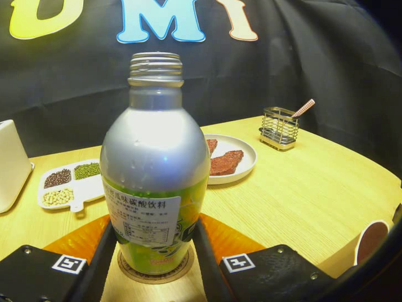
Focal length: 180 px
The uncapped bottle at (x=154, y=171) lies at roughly 7.4 cm from the camera.
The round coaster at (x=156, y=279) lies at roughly 12.9 cm from the camera.
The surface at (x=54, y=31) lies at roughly 28.1 cm from the camera.
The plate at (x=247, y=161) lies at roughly 36.9 cm from the camera.
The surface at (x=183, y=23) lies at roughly 49.8 cm from the camera.
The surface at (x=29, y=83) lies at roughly 30.8 cm from the camera.
